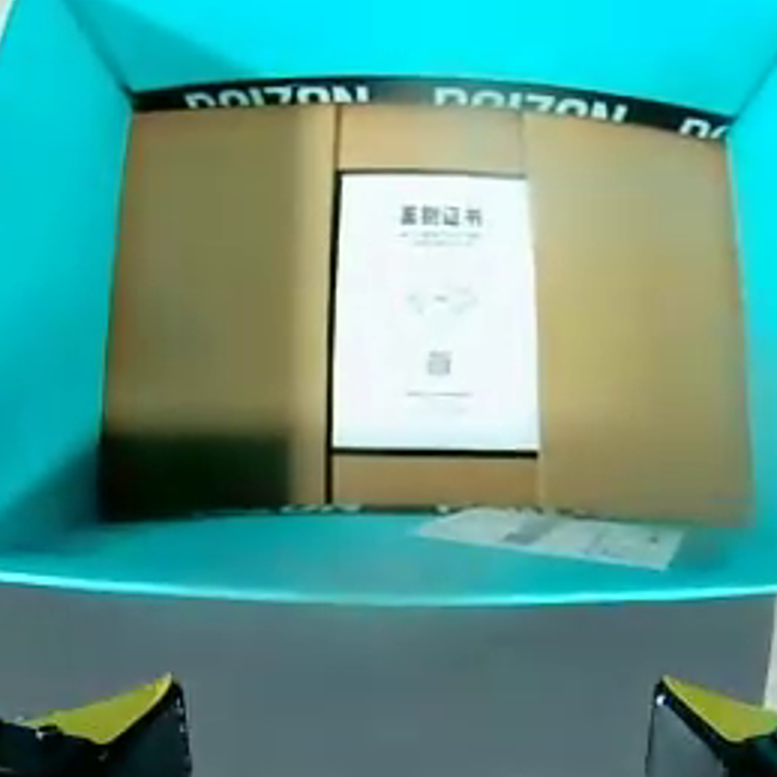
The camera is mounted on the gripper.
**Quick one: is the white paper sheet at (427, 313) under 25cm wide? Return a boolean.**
True

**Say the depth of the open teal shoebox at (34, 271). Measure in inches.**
About 10.0in

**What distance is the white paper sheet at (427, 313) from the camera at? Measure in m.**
About 0.345m

